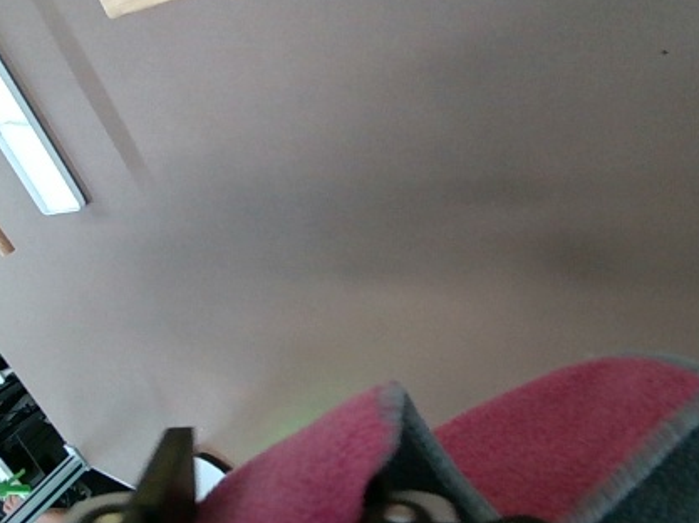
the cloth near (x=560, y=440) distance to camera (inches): 6.6
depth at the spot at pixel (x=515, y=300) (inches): 17.8
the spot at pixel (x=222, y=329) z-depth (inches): 28.0
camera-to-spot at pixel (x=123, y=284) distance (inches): 31.1
